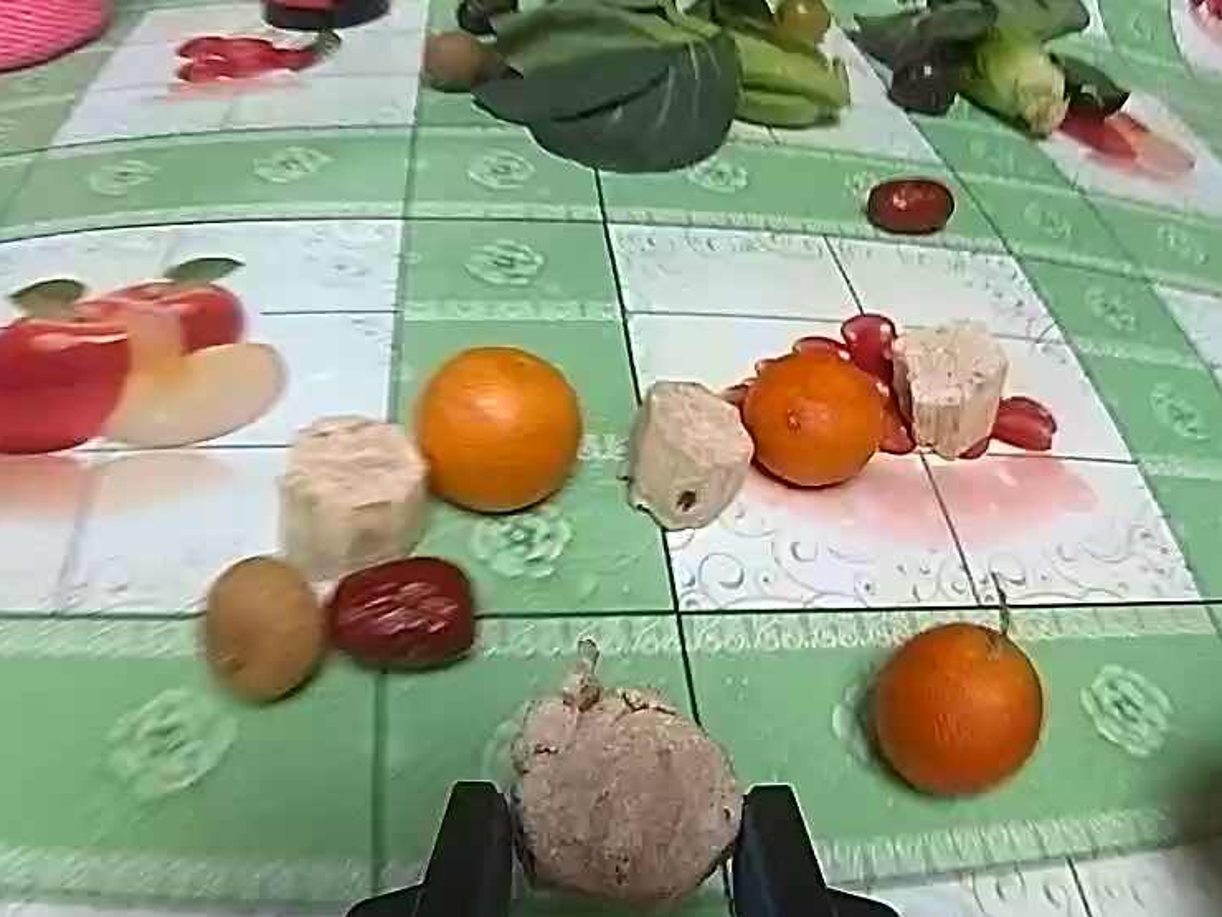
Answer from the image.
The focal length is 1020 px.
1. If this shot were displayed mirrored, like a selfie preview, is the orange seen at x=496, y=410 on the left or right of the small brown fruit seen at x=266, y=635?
left
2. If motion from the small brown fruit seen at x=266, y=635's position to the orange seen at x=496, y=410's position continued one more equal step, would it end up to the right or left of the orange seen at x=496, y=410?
right
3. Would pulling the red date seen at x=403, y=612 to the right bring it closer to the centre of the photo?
yes
